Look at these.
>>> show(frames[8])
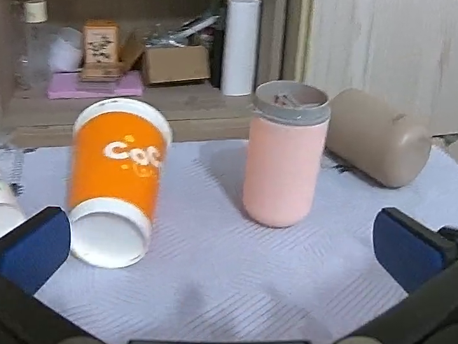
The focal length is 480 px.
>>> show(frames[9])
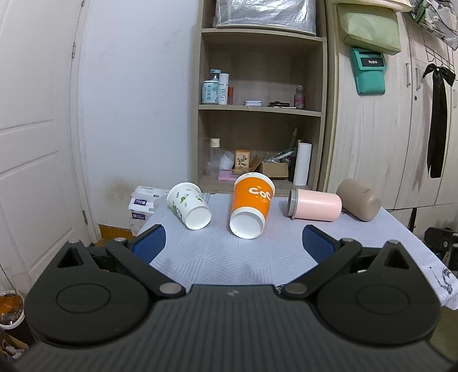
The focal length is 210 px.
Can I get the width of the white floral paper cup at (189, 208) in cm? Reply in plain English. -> Edge to edge, the white floral paper cup at (189, 208) spans 6.3 cm.
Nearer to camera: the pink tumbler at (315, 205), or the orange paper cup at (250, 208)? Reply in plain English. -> Comparing the pink tumbler at (315, 205) with the orange paper cup at (250, 208), the nearer to the camera is the orange paper cup.
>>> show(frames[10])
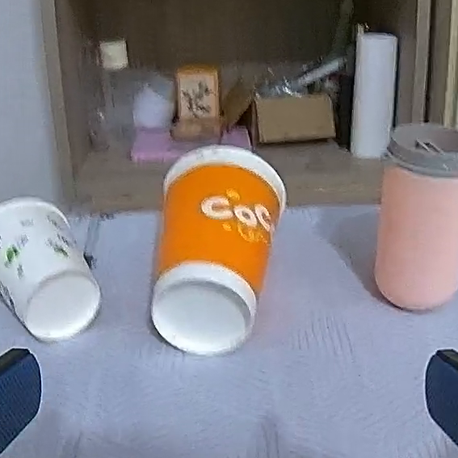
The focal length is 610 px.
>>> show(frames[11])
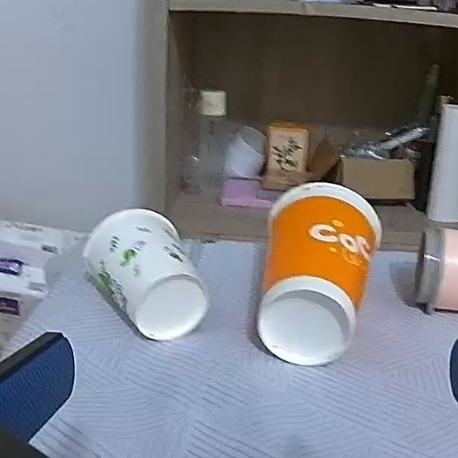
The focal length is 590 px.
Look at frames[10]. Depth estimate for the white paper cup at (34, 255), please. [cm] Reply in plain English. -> Measured from the camera, the white paper cup at (34, 255) is 35.8 cm away.
